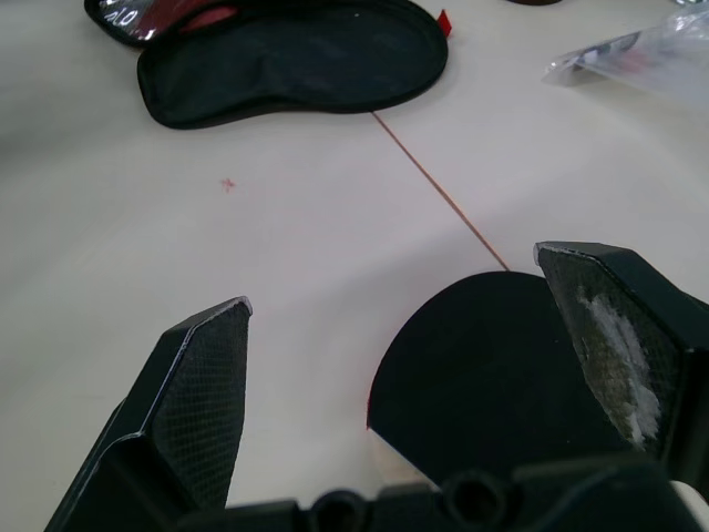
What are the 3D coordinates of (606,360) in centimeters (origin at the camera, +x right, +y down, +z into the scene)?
(4.5, 1.7, 7.6)

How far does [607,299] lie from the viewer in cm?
7.3

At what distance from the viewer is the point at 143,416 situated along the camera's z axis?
61 mm

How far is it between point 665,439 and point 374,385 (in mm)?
172

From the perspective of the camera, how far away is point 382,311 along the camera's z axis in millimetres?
253

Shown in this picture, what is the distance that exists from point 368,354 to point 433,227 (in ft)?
0.347

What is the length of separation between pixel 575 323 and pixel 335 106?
11.57 inches

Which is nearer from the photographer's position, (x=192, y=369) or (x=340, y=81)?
(x=192, y=369)

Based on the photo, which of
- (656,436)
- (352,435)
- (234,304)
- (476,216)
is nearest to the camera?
(656,436)

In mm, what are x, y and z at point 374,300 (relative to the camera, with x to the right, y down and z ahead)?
(15, 21, 256)

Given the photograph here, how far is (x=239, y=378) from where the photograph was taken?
0.297 ft

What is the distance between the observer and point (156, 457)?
2.39 inches

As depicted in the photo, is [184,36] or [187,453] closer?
[187,453]

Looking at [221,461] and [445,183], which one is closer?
[221,461]

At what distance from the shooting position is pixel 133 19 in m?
0.361

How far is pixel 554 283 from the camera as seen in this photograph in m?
0.094

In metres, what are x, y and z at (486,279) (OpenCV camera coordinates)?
(0.086, 0.009, 0.272)

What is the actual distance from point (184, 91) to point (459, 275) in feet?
0.803

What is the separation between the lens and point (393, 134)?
34.0 cm

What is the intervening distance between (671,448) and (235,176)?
0.275 metres

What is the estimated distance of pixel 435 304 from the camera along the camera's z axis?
256mm

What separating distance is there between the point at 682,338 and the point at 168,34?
410 millimetres

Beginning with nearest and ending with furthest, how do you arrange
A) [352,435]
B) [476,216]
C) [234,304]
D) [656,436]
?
[656,436] → [234,304] → [352,435] → [476,216]
